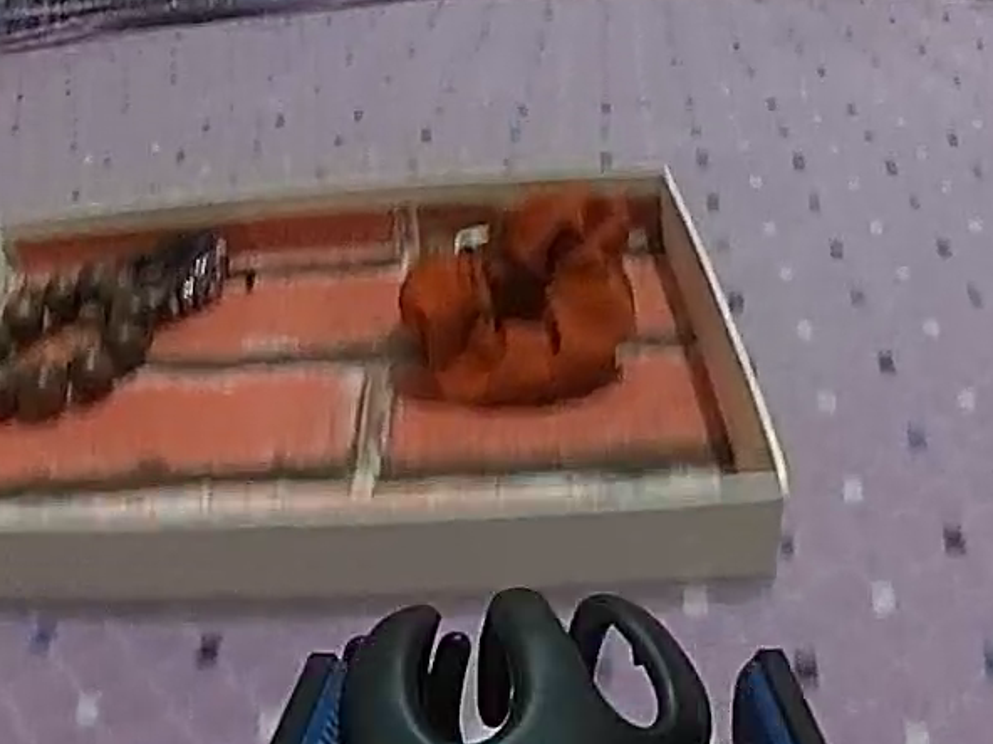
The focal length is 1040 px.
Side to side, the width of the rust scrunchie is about 8.1 cm.
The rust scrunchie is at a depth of 37.5 cm.
